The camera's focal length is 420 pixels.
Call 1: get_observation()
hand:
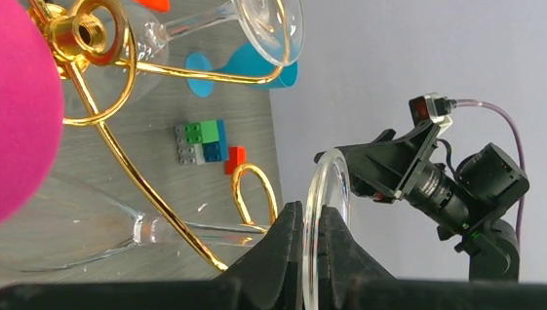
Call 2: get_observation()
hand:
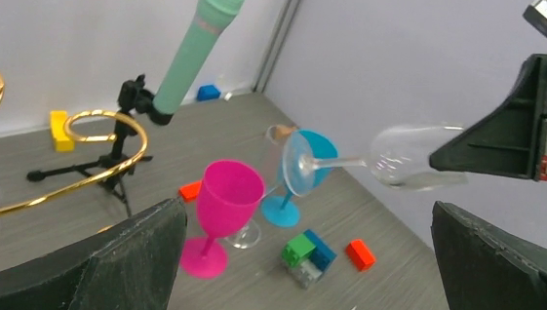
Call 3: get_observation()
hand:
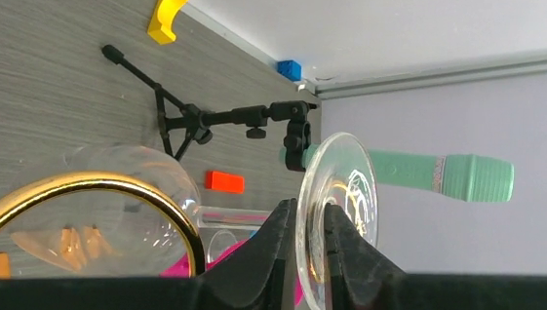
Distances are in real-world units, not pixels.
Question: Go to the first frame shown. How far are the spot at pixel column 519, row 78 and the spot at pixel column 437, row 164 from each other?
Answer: 0.377 metres

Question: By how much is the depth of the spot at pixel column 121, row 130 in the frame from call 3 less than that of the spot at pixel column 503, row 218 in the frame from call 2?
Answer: 0.278 metres

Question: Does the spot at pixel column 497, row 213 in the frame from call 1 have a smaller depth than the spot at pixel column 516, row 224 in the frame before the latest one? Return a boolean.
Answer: True

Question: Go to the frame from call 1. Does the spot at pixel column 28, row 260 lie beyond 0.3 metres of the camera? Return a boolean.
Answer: True

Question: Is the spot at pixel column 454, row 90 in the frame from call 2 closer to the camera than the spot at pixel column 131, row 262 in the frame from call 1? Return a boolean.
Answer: False

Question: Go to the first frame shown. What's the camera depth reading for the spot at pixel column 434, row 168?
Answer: 0.494 metres

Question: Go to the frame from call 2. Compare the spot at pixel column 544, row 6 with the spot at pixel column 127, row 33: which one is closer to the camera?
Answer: The spot at pixel column 544, row 6

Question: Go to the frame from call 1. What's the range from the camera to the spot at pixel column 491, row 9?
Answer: 0.748 metres

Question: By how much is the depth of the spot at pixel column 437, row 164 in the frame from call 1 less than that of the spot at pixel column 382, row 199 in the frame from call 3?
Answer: 0.395 metres

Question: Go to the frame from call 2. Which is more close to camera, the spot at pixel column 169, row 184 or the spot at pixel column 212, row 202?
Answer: The spot at pixel column 212, row 202

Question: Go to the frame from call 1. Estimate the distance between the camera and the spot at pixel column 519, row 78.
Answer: 0.741 metres

